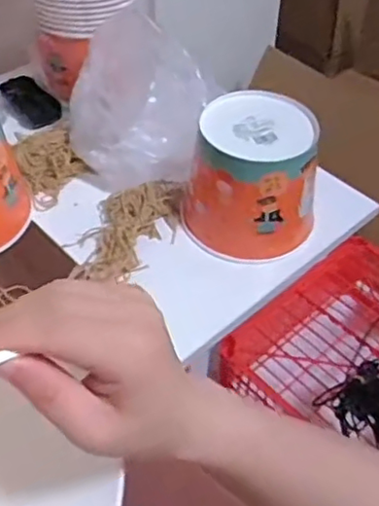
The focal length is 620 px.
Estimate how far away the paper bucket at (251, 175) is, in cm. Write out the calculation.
Edges: (250, 89), (250, 261)
Physical span ≈ 19.4 cm
Span in the image = 261 - 89 = 172 px
Distance = focal length · physical span / span in the image = 620 · 19.4 / 172 = 69.9 cm
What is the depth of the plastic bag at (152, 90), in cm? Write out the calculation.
Edges: (131, 9), (131, 188)
Physical span ≈ 21.7 cm
Span in the image = 188 - 9 = 179 px
Distance = focal length · physical span / span in the image = 620 · 21.7 / 179 = 75.2 cm
